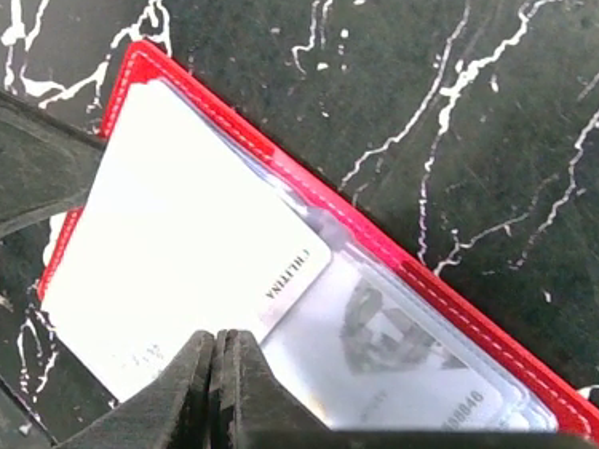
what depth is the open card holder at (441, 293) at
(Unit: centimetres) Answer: ~14.9 centimetres
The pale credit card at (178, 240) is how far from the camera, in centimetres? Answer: ~17.5 centimetres
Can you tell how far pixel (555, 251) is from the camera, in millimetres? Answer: ~137 millimetres
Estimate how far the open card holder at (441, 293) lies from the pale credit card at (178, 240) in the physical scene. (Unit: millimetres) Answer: ~73 millimetres
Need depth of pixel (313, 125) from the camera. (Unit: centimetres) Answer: ~16.0 centimetres
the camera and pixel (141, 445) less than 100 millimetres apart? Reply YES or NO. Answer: YES
